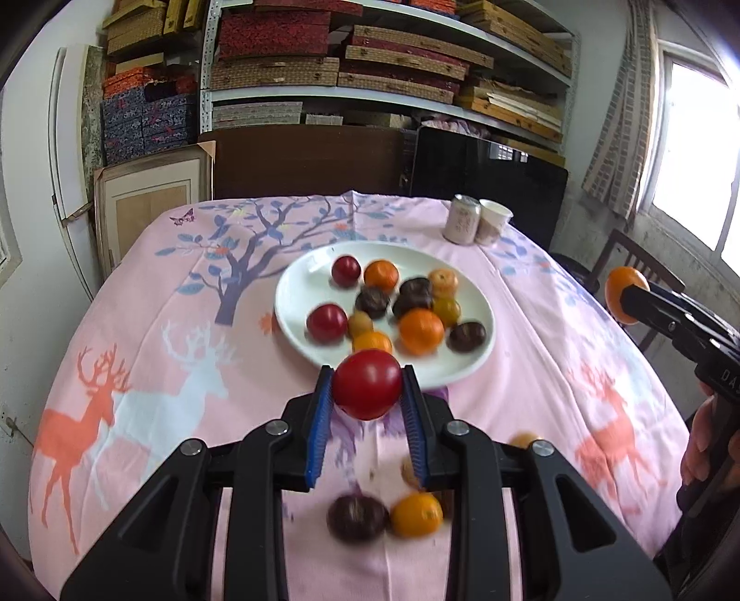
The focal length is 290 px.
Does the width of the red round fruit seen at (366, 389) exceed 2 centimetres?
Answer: yes
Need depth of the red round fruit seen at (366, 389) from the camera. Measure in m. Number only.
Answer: 0.105
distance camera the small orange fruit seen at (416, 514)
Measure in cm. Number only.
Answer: 14.7
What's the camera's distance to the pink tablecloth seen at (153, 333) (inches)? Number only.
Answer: 10.2
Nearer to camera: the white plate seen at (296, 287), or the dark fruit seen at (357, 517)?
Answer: dark fruit
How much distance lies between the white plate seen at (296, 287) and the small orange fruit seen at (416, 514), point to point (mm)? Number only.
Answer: 268
